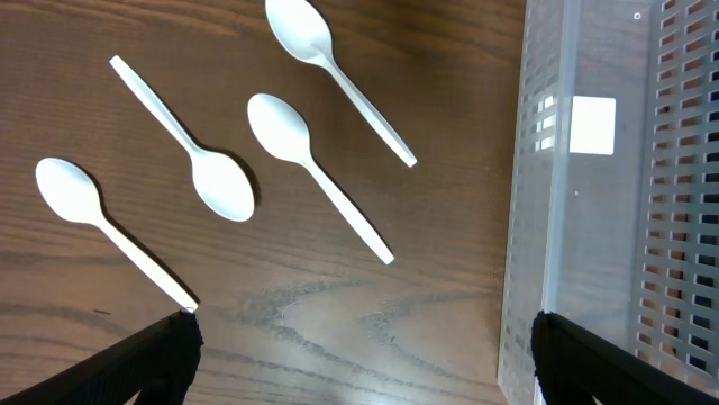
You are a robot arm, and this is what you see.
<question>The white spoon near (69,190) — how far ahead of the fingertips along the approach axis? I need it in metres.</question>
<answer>0.187 m.</answer>
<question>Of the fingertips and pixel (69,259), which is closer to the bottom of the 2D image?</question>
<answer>The fingertips.</answer>
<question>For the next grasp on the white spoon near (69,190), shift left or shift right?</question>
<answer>Left.</answer>
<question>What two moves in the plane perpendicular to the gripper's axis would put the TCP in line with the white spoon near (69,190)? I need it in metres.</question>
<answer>Left by 0.230 m; down by 0.044 m.</answer>
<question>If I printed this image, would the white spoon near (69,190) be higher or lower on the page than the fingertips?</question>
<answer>Higher.</answer>
